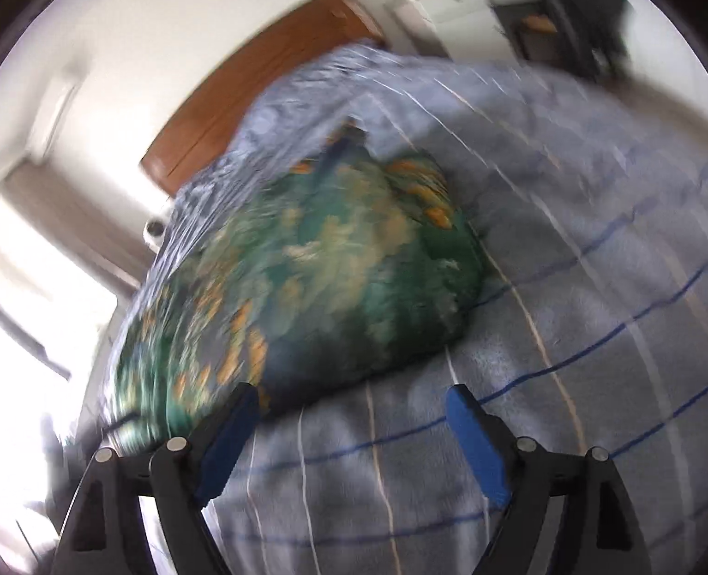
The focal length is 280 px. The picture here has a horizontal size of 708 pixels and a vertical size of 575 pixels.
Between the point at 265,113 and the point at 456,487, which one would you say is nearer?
the point at 456,487

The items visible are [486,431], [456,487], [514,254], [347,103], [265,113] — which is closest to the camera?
[486,431]

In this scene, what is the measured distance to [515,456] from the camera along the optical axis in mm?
61

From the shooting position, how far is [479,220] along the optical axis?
0.569 ft

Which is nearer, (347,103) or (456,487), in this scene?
(456,487)

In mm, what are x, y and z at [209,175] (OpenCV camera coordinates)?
(-835, -670, 1417)

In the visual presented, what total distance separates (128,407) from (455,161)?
0.49m

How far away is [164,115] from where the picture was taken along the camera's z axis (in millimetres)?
1373

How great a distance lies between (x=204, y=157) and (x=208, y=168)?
203mm

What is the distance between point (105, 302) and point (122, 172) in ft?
3.76

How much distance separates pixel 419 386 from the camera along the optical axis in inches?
5.34

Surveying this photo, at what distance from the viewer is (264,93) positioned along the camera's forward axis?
120.6cm

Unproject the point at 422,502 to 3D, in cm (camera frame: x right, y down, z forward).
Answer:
(3.1, 9.5, 9.7)

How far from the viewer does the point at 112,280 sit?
6.029 feet

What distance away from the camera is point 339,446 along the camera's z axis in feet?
0.45

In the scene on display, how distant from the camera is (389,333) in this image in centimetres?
14.3

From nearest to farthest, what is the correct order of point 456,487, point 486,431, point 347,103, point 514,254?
point 486,431 → point 456,487 → point 514,254 → point 347,103

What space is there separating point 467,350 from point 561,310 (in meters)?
0.05

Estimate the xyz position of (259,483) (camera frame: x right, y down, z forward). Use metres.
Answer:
(-0.062, 0.128, 0.146)

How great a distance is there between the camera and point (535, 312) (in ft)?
0.39

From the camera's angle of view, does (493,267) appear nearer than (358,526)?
No

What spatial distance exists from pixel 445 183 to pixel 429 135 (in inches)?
4.84

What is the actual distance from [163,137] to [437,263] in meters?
2.14
